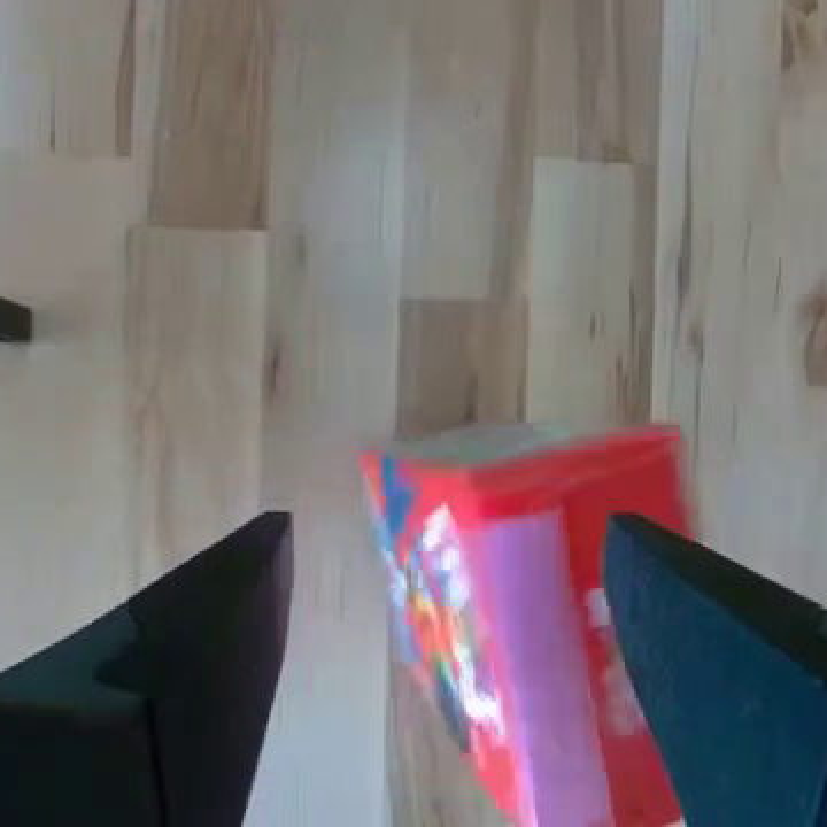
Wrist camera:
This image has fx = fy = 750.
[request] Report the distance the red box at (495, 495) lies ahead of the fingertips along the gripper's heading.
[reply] About 0.7 in
